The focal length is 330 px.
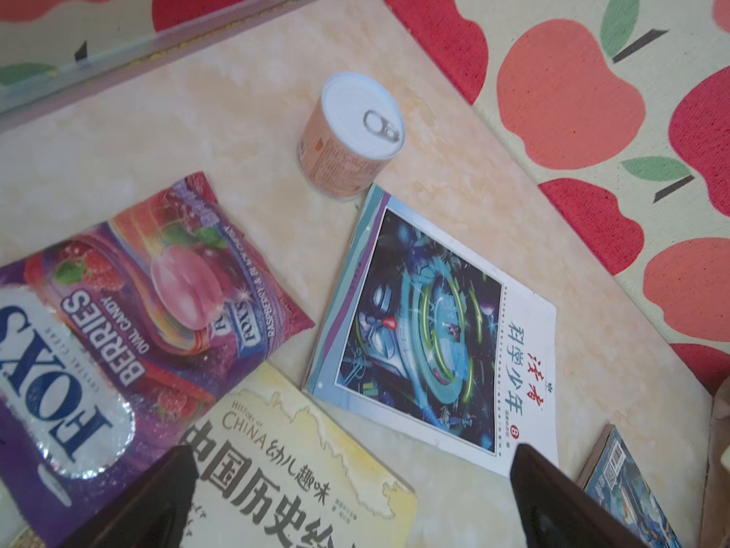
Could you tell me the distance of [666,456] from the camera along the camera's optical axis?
0.419 meters

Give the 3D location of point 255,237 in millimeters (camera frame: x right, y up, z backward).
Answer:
(-85, 27, -250)

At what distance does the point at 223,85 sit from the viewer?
0.279 metres

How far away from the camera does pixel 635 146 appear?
423mm

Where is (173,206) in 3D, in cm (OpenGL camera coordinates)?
(-12.6, 4.2, -21.0)

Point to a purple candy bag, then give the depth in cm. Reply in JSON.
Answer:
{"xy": [83, 330], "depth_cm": 16.4}

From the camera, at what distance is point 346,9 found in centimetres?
40.4

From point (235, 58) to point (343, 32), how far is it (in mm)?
154

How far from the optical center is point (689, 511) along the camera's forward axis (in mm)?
408

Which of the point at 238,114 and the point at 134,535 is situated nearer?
the point at 134,535

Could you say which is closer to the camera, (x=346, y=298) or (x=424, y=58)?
(x=346, y=298)

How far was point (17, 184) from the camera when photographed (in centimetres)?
18.8

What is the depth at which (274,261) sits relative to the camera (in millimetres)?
252

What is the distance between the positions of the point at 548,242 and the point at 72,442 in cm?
49.8

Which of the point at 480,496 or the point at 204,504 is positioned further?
the point at 480,496

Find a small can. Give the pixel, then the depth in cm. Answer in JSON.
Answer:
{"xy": [351, 132], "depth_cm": 25.0}

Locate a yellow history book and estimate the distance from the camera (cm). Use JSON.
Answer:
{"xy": [296, 481], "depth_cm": 21.3}

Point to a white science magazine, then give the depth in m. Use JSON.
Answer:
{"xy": [427, 330], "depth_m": 0.297}

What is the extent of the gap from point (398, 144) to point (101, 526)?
0.265 meters

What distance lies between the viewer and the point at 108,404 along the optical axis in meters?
0.161

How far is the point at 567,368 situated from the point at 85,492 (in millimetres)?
430
